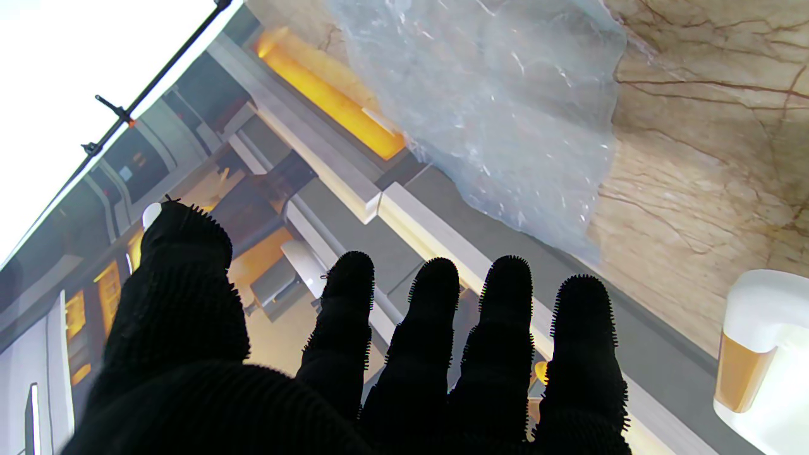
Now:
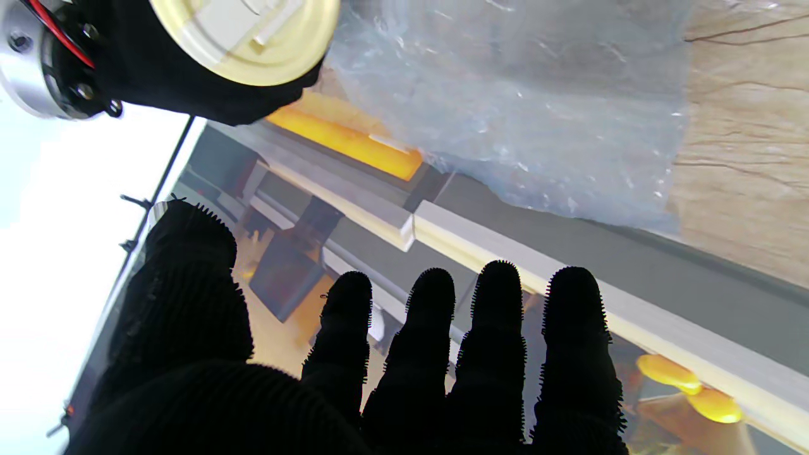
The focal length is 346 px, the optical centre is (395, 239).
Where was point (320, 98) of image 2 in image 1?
[324, 57]
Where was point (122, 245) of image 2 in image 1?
[84, 146]
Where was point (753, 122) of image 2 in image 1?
[656, 167]
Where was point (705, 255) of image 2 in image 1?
[616, 290]
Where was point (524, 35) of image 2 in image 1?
[502, 42]
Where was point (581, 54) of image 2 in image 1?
[542, 72]
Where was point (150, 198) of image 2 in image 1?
[126, 107]
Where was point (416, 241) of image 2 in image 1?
[377, 217]
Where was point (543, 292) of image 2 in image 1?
[475, 289]
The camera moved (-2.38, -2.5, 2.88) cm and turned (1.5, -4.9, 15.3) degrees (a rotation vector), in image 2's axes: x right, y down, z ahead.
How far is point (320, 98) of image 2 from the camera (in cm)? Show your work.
Match in image 1: (324, 57)
Lens distortion: small
Without the rotation = (324, 57) rotated by (-1.5, 4.9, -15.3) degrees = (312, 92)
Parallax in x = 312 - 320 = -8 px, too small to triangulate
Depth by eye: about 67.3 cm
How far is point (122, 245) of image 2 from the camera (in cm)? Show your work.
Match in image 1: (84, 146)
Lens distortion: small
Without the rotation = (84, 146) rotated by (-1.5, 4.9, -15.3) degrees = (124, 237)
Parallax in y = 237 - 245 = -8 px, too small to triangulate
Depth by eye: about 111.3 cm
